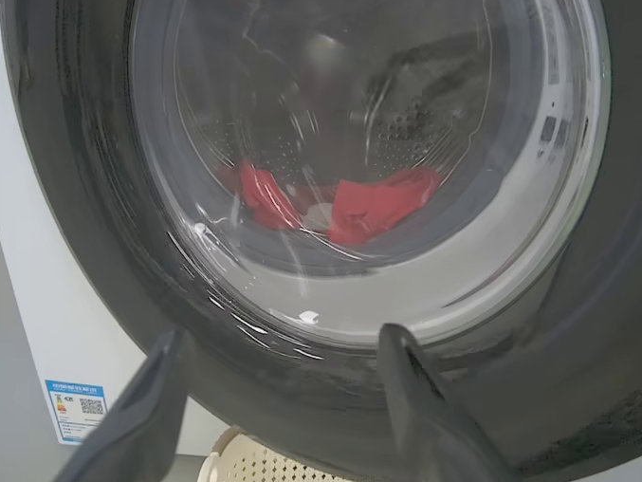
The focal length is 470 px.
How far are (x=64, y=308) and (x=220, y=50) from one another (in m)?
0.28

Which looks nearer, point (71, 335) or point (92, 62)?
point (92, 62)

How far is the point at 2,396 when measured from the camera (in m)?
0.61

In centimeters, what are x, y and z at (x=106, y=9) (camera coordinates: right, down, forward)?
(-14.1, -15.3, 30.1)

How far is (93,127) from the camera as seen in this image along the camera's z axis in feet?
1.08

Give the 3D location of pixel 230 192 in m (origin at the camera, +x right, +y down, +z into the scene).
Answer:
(-0.085, -0.046, 0.438)

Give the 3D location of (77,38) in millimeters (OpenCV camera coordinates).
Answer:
(-160, -134, 299)

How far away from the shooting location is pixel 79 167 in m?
0.34

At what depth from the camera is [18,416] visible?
1.927ft

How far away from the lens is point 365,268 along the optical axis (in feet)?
1.44

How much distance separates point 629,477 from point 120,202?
0.73m

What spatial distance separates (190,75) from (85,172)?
11.2cm

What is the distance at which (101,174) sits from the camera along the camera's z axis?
1.131ft

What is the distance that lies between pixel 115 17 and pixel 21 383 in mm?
560

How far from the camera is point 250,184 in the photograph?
1.436 ft

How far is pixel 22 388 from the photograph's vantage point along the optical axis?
24.52 inches

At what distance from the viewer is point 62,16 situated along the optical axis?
11.34 inches

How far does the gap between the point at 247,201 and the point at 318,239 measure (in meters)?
0.08

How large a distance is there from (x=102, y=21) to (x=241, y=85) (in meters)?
0.12
